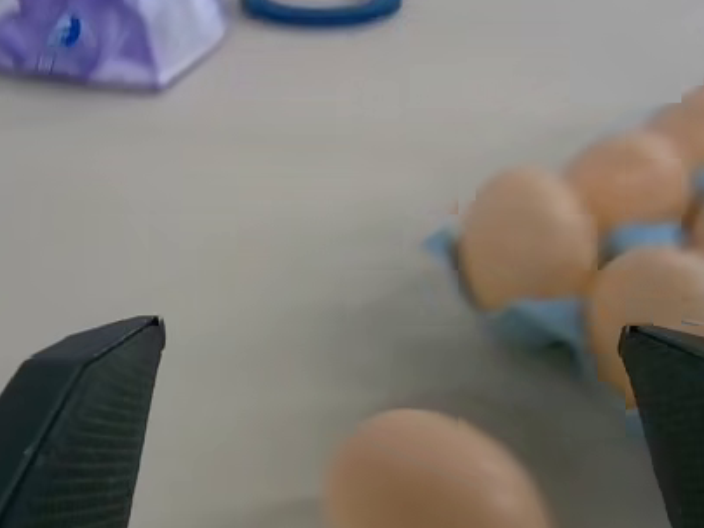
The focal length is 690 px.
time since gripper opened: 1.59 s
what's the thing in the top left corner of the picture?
a purple and white packet
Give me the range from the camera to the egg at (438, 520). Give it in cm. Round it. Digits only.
12
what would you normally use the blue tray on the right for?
holding eggs
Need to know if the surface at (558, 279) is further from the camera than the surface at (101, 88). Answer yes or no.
No.
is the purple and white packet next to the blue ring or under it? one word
next
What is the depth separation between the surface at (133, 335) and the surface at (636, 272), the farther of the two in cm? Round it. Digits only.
7
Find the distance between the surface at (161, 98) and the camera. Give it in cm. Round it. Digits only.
37
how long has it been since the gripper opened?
1.59 s
